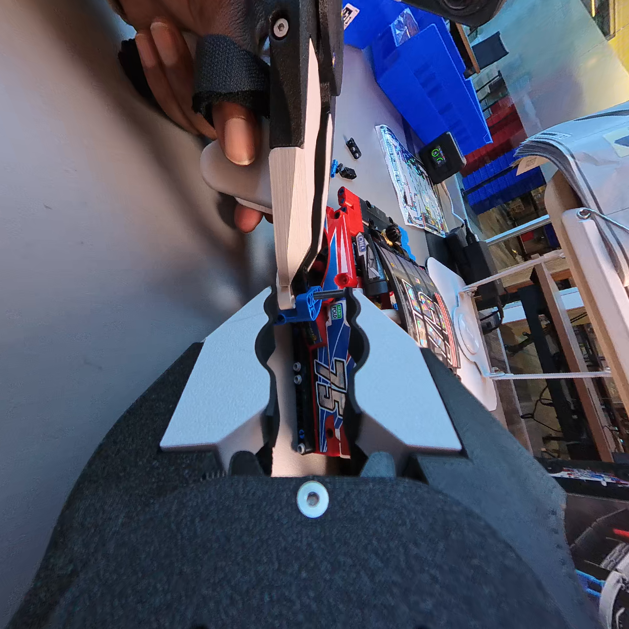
depth check: the sticker sheet @ column 408, row 177 vs the connector @ column 306, row 303, which is farther
Format: JSON
=> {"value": "sticker sheet"}
how far apart the connector @ column 306, row 303 and the spot at pixel column 346, row 215
I need it in inches. A rough figure will do. Format: JSON
=> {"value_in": 3}
Tell me which of the spot at pixel column 333, row 422 and the spot at pixel column 401, row 156 is more distant from the lens. Format: JSON
=> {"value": "spot at pixel column 401, row 156"}
From the camera, how far is the spot at pixel column 50, row 471 in inches? A rough figure will do. Format: JSON
=> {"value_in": 4}
Please compare the spot at pixel column 624, row 428 and the spot at pixel column 162, row 251 and say which is nearer to the camera. Format: JSON
=> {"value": "spot at pixel column 162, row 251"}
Of the spot at pixel column 346, row 215 and the spot at pixel column 359, row 334, which lies nearer to the camera? Format: JSON
=> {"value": "spot at pixel column 359, row 334"}
